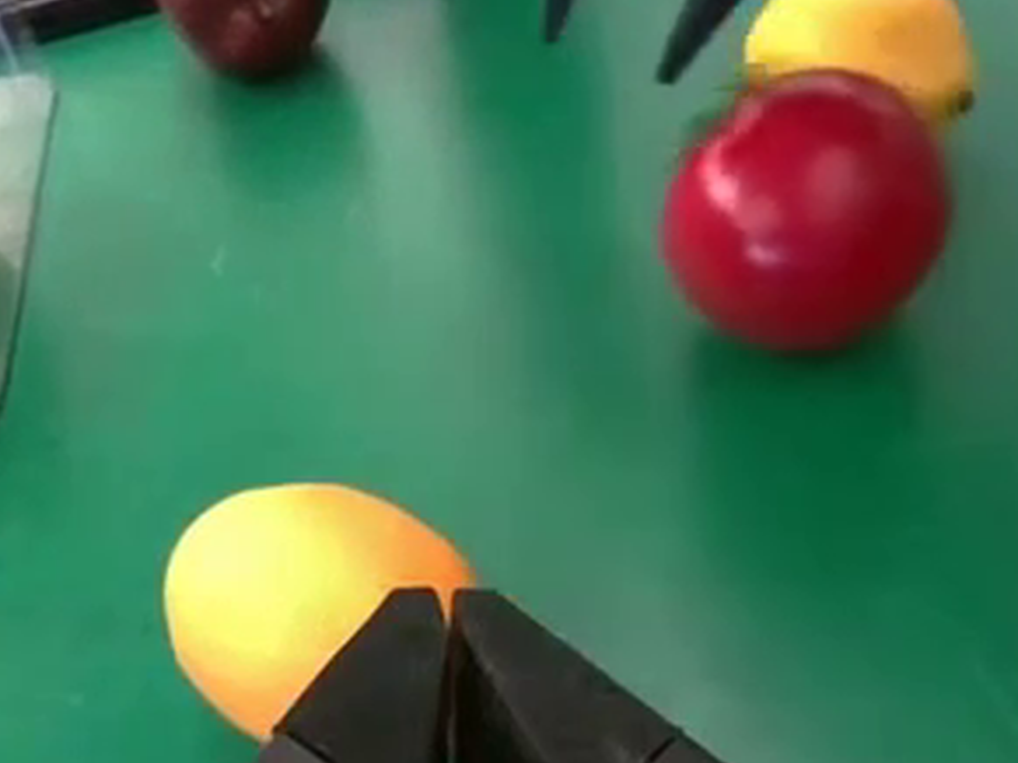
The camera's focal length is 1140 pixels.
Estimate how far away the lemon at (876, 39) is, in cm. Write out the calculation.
True span: about 6.2 cm
Edges: (755, 14), (971, 59)
Span in the image = sqrt((971 - 755)^2 + (59 - 14)^2) = 221 px
Distance from the camera = focal length * true span / span in the image = 1140 * 6.2 / 221 = 32.0 cm
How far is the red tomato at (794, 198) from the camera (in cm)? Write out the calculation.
True span: about 6.0 cm
Edges: (722, 125), (900, 304)
Span in the image = sqrt((900 - 722)^2 + (304 - 125)^2) = 252 px
Distance from the camera = focal length * true span / span in the image = 1140 * 6.0 / 252 = 27.1 cm
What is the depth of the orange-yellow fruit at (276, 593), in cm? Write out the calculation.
True span: about 5.7 cm
Edges: (178, 665), (396, 507)
Span in the image = sqrt((396 - 178)^2 + (665 - 507)^2) = 269 px
Distance from the camera = focal length * true span / span in the image = 1140 * 5.7 / 269 = 24.2 cm
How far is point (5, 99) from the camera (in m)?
0.503
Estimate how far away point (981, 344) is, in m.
0.287
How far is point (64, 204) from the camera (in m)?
0.438
